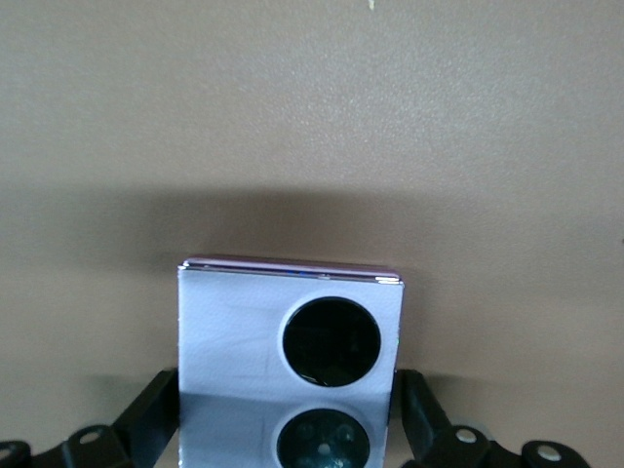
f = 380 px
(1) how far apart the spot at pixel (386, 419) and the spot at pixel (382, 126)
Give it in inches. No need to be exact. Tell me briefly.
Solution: About 4 inches apart.
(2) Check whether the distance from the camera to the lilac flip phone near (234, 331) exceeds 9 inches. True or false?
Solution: False
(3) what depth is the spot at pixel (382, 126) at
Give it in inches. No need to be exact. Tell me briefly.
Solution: It's roughly 5 inches from the lens.
